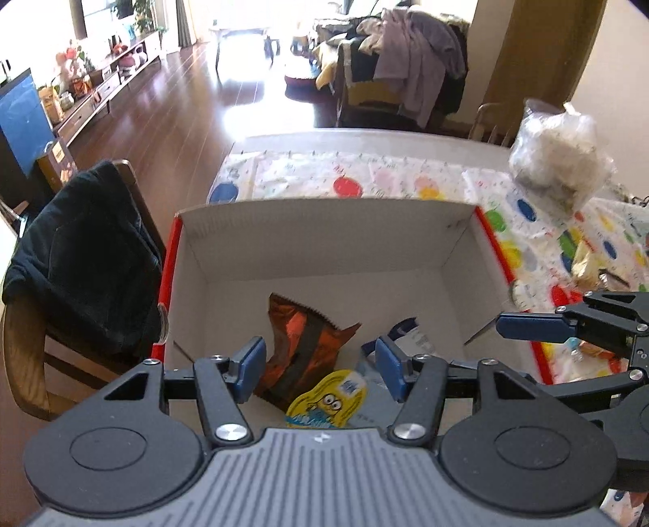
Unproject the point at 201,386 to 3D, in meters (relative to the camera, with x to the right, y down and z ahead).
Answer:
(-0.035, 0.034, 0.079)

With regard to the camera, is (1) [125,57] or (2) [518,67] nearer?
(2) [518,67]

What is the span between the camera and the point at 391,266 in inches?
12.87

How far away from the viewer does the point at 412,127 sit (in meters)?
1.768

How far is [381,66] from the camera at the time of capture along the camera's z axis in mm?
1432

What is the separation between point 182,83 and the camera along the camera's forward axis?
236.3cm

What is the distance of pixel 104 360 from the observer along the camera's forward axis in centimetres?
43.2

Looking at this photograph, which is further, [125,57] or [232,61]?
[232,61]

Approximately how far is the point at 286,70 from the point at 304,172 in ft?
7.693

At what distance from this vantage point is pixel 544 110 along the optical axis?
389mm

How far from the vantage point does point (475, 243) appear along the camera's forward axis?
267mm

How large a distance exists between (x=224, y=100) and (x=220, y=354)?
2448mm

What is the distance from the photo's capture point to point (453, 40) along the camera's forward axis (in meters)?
1.294

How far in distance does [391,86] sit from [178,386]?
75.85 inches

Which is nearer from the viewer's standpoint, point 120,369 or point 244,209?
point 244,209

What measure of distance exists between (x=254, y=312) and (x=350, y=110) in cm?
186.5

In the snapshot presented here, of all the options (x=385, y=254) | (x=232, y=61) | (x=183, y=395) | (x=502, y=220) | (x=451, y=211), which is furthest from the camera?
(x=232, y=61)

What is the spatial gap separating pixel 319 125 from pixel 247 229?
1876 mm

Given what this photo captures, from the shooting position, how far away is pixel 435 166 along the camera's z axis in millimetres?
467

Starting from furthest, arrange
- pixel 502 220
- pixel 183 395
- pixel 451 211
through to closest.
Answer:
pixel 502 220 → pixel 451 211 → pixel 183 395

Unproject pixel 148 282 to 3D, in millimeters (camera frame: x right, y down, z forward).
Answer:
(-327, 22, 510)

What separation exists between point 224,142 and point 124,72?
188.1 centimetres

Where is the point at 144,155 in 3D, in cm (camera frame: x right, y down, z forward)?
(-116.5, -76.5, 166.1)
